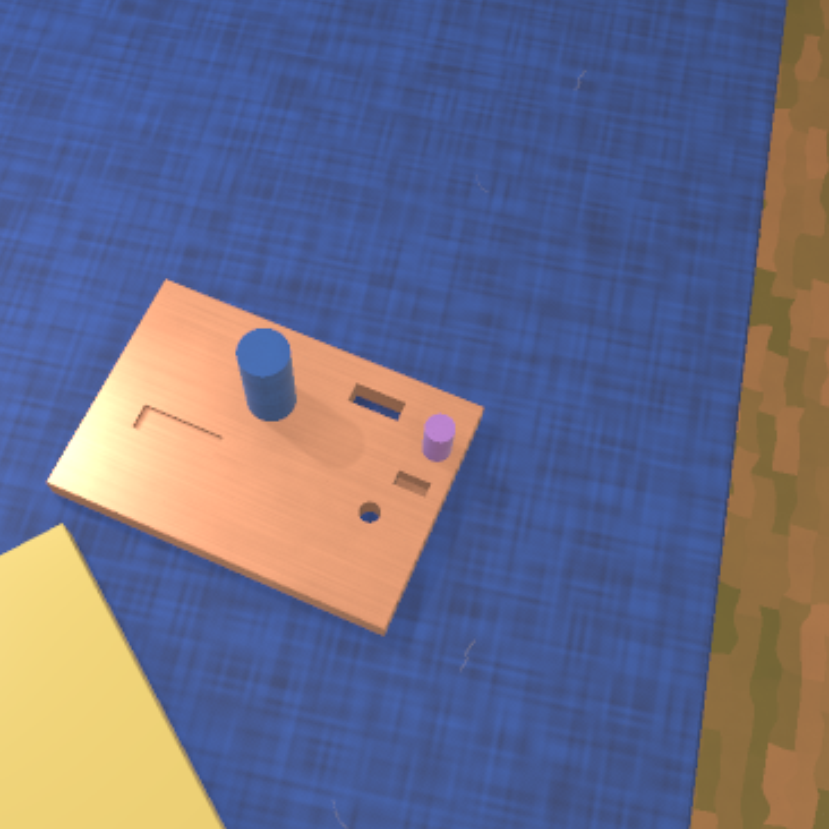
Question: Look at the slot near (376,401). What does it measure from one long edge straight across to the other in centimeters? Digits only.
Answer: 1.1

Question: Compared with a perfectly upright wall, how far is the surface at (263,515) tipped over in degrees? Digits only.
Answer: 90

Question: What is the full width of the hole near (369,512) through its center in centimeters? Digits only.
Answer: 1.0

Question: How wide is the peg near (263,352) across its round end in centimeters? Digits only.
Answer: 2.4

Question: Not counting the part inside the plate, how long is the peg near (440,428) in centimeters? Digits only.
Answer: 2.4

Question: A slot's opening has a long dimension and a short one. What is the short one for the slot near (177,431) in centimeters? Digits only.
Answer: 1.3

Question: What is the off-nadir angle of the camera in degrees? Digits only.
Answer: 25

